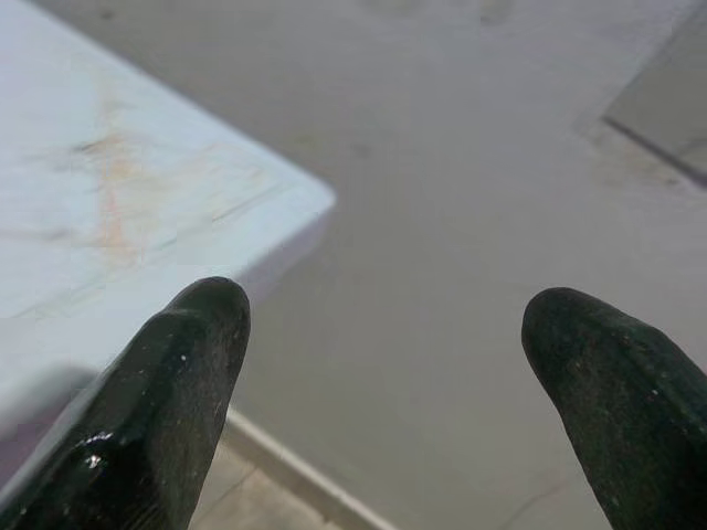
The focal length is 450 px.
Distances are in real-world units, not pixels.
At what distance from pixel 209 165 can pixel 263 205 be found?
47mm

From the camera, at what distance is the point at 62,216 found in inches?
8.12

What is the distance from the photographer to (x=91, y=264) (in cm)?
19.3

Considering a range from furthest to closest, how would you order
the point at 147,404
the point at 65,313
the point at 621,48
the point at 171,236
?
the point at 621,48, the point at 171,236, the point at 65,313, the point at 147,404

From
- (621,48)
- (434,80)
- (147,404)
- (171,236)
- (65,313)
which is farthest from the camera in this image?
(434,80)

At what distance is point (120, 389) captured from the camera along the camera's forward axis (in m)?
0.06

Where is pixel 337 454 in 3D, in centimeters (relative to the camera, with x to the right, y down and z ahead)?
(-3.9, 35.7, 85.1)

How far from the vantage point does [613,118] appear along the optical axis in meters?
0.43

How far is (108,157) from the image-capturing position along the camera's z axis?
255 mm

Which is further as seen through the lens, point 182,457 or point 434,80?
point 434,80

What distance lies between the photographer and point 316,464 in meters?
0.88

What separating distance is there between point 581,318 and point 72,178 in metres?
0.24

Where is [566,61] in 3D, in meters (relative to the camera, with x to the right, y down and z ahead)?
(0.199, -0.197, 0.426)

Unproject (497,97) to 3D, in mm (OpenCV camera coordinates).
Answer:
(145, -176, 464)

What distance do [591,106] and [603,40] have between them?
0.06m

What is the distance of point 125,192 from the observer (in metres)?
0.24

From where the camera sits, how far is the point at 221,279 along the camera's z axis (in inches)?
3.90

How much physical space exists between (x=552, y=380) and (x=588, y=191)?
0.44m

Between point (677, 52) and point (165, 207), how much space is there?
443 mm

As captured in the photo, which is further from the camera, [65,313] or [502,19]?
[502,19]

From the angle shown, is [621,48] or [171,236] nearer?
[171,236]

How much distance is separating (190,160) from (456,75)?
31.0 cm

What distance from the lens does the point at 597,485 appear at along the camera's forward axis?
0.08 metres
